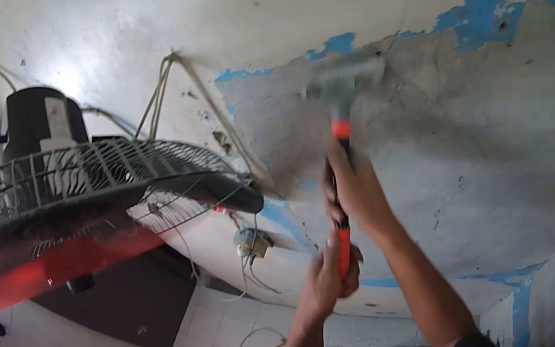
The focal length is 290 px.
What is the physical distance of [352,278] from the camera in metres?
0.37

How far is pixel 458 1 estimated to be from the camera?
207 millimetres

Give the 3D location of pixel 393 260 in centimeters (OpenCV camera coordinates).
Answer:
(14.2, 11.1, 32.7)

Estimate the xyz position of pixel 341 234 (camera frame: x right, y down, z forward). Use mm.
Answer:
(81, 79, 360)

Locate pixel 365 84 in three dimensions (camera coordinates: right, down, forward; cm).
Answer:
(10.0, -10.0, 30.5)

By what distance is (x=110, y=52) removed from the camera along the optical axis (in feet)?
1.28

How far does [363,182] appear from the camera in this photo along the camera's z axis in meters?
0.32

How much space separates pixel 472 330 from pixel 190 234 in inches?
42.40

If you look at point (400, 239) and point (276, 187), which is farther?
point (276, 187)

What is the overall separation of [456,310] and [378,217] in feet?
0.61

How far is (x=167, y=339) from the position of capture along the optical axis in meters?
2.17

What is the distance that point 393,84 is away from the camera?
12.46 inches

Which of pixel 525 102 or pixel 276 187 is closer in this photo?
pixel 525 102

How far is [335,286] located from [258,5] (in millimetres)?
358

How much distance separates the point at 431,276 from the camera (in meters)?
0.32

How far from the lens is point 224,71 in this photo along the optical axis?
37.6cm

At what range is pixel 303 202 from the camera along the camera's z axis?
0.61 meters

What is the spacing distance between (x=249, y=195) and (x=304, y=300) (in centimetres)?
27.0

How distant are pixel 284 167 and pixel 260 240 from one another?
354 mm

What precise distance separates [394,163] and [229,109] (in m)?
0.28
